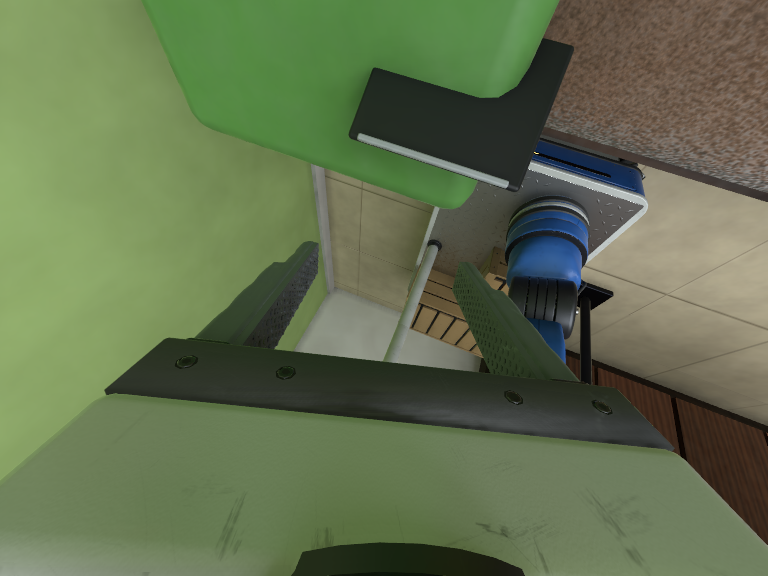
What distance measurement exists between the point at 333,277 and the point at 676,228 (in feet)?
6.061

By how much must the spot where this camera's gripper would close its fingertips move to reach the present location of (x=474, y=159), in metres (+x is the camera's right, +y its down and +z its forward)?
(0.075, -0.095, 0.035)

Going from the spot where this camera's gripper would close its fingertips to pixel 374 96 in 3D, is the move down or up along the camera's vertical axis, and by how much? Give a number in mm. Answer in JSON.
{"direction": "up", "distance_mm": 156}

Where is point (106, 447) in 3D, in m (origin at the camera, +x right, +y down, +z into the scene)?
(-0.048, 0.027, 0.049)

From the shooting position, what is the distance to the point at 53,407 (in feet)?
2.048

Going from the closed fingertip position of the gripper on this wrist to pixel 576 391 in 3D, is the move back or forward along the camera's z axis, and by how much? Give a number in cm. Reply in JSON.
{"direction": "back", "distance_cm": 12.9}

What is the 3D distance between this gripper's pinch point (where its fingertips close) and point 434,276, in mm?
1036

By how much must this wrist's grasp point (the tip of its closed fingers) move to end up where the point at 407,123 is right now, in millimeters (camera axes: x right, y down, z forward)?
(18, -130, 42)

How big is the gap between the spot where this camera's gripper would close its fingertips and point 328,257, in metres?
1.745

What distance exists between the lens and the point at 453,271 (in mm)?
1209

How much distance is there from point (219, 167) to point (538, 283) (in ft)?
2.976

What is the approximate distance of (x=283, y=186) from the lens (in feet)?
3.754

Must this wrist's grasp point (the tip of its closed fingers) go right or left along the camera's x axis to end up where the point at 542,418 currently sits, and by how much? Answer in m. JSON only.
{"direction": "right", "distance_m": 0.036}

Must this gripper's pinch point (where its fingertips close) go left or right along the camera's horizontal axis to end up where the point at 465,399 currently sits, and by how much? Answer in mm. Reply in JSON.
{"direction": "right", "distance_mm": 18}

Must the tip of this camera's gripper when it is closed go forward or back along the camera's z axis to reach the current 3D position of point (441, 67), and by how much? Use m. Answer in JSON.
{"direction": "forward", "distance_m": 0.029}

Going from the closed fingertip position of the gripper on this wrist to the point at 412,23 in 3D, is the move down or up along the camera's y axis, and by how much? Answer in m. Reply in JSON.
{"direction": "up", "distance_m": 0.191}

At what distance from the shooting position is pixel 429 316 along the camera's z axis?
1.204 meters

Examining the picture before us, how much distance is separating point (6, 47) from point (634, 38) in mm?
825

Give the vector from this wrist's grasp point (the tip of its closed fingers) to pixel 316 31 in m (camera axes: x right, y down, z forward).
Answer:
(-0.062, -0.210, 0.041)

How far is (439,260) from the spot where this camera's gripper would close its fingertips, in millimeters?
1010
